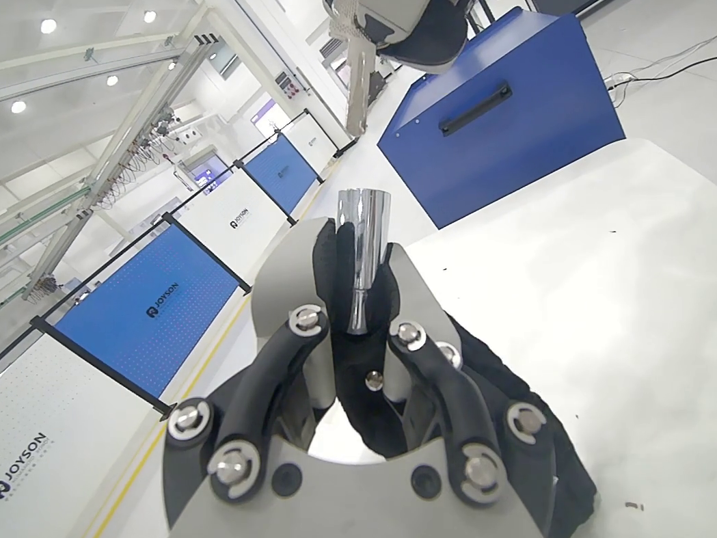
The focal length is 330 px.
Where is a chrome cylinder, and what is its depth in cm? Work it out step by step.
Location: (361, 208)
Edges: (356, 334), (364, 188)
Size in pixels = sqrt((364 - 356)^2 + (334 - 188)^2) = 146 px
Real size: about 4.9 cm
Depth = focal length * real size / size in pixels = 330 * 4.9 / 146 = 11.1 cm
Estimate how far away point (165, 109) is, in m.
5.815
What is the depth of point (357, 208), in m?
0.112
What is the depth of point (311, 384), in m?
0.088
